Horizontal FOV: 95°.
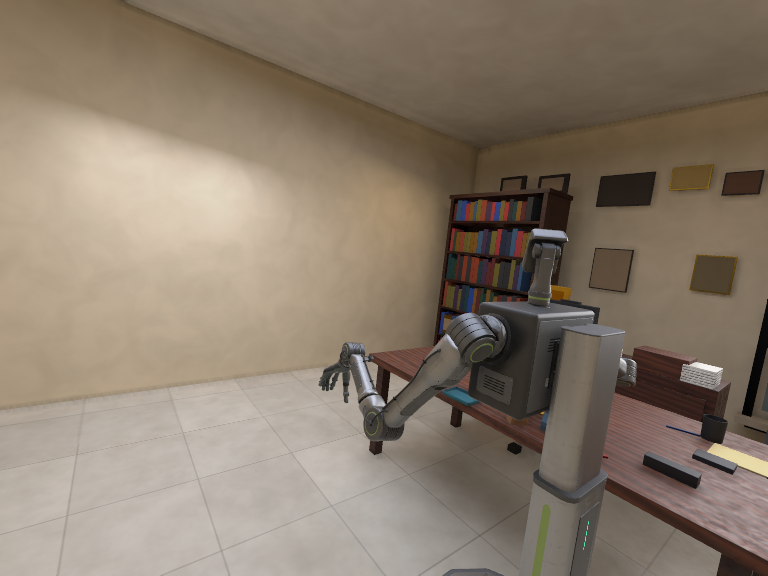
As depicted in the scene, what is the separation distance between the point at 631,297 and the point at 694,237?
2.572 ft

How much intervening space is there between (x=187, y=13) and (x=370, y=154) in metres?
2.111

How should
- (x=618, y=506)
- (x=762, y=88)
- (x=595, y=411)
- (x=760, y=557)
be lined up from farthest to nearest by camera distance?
(x=762, y=88) > (x=618, y=506) > (x=760, y=557) > (x=595, y=411)

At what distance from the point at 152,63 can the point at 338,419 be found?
11.020ft

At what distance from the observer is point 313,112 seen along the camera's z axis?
378.1 cm

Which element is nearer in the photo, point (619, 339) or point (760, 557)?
point (619, 339)

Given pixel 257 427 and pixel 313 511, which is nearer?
pixel 313 511

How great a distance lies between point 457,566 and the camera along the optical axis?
1741 millimetres

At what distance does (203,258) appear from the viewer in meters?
3.352

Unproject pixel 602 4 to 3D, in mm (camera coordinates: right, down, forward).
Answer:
(1395, -1810, 2252)

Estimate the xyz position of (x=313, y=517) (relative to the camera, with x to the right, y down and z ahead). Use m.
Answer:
(-0.390, 1.271, 1.954)

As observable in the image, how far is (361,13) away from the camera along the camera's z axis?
8.483 ft

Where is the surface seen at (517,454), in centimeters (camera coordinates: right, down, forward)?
(106.7, 133.0, 281.9)

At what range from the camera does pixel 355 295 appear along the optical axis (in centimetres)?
446.1

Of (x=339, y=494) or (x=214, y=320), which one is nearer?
(x=339, y=494)

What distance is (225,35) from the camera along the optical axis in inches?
120.63

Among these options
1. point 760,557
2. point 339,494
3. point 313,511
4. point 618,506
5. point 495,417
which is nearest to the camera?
point 760,557

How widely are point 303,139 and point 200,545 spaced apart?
11.466 feet

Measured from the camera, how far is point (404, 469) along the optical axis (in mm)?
2470

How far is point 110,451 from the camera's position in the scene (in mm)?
2329

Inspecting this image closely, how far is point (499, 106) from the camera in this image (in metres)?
3.893

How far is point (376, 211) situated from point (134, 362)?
2.988 meters

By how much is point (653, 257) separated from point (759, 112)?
1427 millimetres
